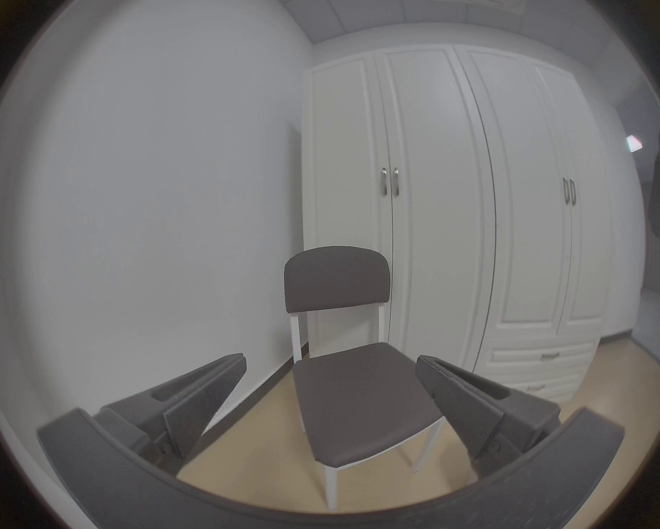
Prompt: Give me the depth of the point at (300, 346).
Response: ~0.590 m

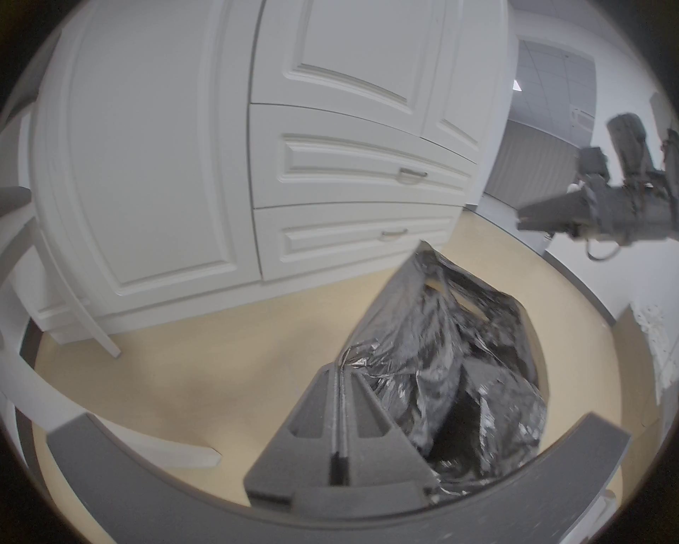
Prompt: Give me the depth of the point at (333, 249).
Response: ~0.484 m

